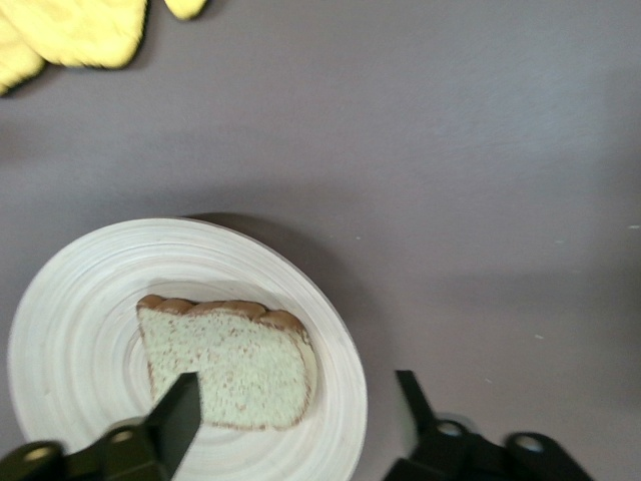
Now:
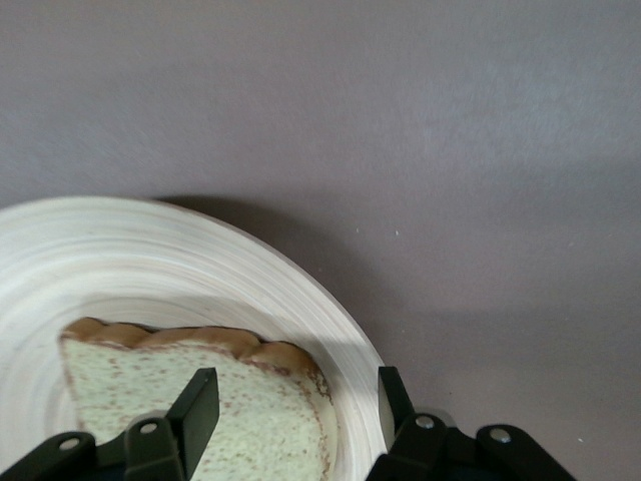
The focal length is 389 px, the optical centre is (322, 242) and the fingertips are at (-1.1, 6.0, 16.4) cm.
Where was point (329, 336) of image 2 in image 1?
[309, 306]
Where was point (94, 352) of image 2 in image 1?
[159, 316]
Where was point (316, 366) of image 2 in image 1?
[303, 326]
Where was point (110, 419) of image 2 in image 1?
[169, 361]
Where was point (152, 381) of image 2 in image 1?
[196, 335]
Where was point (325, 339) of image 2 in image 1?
[306, 307]
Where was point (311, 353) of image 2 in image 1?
[298, 316]
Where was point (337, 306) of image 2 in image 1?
[315, 288]
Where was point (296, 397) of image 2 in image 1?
[288, 344]
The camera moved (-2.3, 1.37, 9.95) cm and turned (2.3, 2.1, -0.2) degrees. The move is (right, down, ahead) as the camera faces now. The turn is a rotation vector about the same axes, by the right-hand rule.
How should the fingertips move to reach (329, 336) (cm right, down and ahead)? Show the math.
Same point in image 1: (309, 306)
Lens distortion: small
Corrected for the turn = (309, 306) rotated by (-2.3, -2.1, 0.2) degrees = (294, 322)
Disparity in x = 294 - 329 = -35 px
Pixels from centre = 294 - 322 = -28 px
Depth = (focal length * move right - pixels from centre * move ahead) / disparity = (389 * (-2.3) - (-28) * 9.95) / (-35) = (-894.7 - (-278.6)) / (-35) = -616.1 / (-35) = 17.6 cm
Right of the camera = (x - centre x) * depth / focal length = (329 - 322) * 17.6 / 389 = 0.3 cm
Down from the camera = (y - centre y) * depth / focal length = (336 - 242) * 17.6 / 389 = 4.3 cm
Offset = (right, down, depth) - fingertips = (0.3, 4.3, 17.6) - (-1.1, 6.0, 16.4) = (1.4, -1.7, 1.2) cm
Between the fingers? maybe
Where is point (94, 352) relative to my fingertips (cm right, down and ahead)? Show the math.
Same point in image 1: (159, 316)
Lens distortion: small
Corrected for the turn = (159, 316) rotated by (-2.3, -2.1, 0.2) degrees = (140, 333)
Disparity in x = 140 - 94 = 46 px
Pixels from centre = 140 - 322 = -182 px
Depth = (focal length * move right - pixels from centre * move ahead) / disparity = (389 * (-2.3) - (-182) * 9.95) / 46 = (-894.7 - (-1810.9)) / 46 = 916.2 / 46 = 19.9 cm
Right of the camera ≈ -11.8 cm
Down from the camera ≈ 5.7 cm
Offset = (right, down, depth) - fingertips = (-11.8, 5.7, 19.9) - (-1.1, 6.0, 16.4) = (-10.7, -0.3, 3.5) cm
Between the fingers? no
